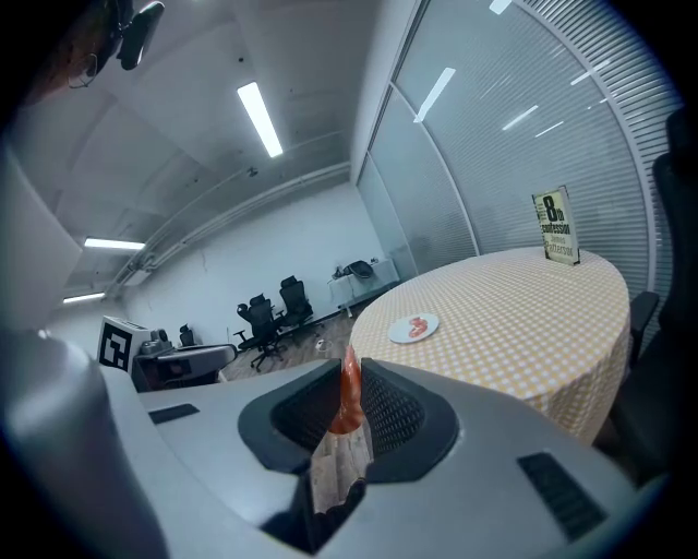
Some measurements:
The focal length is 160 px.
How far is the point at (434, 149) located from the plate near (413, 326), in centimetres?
About 136.9 cm
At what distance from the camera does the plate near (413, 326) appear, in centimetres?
About 45.4 cm
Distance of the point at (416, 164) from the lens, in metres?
About 1.306 m
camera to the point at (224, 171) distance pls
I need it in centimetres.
About 251.1 cm
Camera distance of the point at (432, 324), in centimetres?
About 41.8 cm
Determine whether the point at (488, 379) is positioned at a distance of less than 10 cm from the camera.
No
